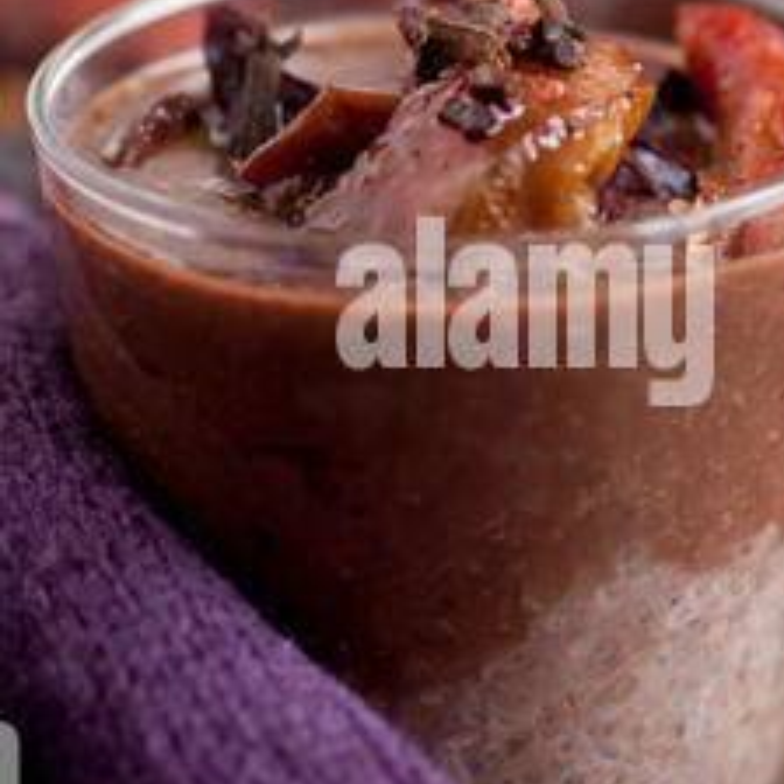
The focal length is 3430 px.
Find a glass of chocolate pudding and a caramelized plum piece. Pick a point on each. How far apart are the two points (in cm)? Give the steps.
Glass of chocolate pudding: pixel (505, 414), depth ~ 31.6 cm
Caramelized plum piece: pixel (498, 162), depth ~ 31.2 cm
Gap across the image ~ 2.3 cm
Depth gap = 31.6 - 31.2 = 0.4 cm
Total distance = sqrt(gap across the image**2 + depth gap**2) = sqrt(2.3**2 + 0.4**2) = 2.3 cm
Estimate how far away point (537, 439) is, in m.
0.318
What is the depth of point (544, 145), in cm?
31.5
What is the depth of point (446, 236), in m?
0.311
